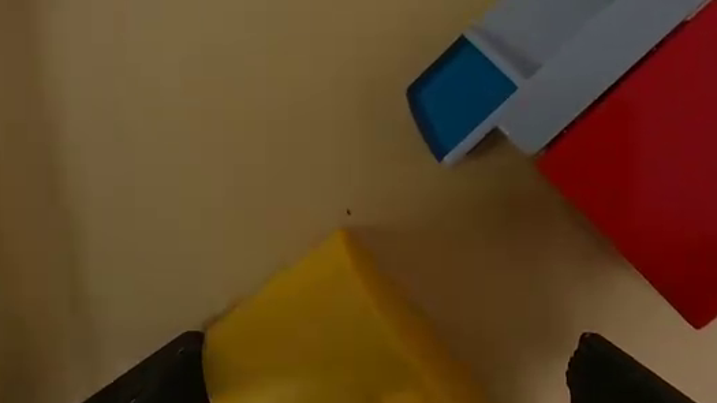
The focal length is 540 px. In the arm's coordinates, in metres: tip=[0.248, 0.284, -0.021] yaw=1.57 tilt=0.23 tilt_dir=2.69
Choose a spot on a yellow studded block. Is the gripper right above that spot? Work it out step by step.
Yellow studded block: at (333, 362)
Spot straight below the gripper: (390, 362)
Offset right in the picture ≈ -0.009 m
Offset up in the picture ≈ 0.008 m
Picture right, in the arm's axes = (cos(yaw), sin(yaw)) = (cos(1.57), sin(1.57)) = (0.001, 1.000)
Picture up, in the arm's axes = (-sin(yaw), cos(yaw)) = (-1.000, 0.001)
Move = offset right × picture right + offset up × picture up = -0.009 × (0.001, 1.000) + 0.008 × (-1.000, 0.001) = (-0.008, -0.009) m
Target = tip + move = (0.248, 0.284) + (-0.008, -0.009) = (0.240, 0.275) m
Length of the move = √((-0.008)² + (-0.009)²) = 0.012 m
Lined up (within 0.02 m)? 0.012 < 0.02, so yes
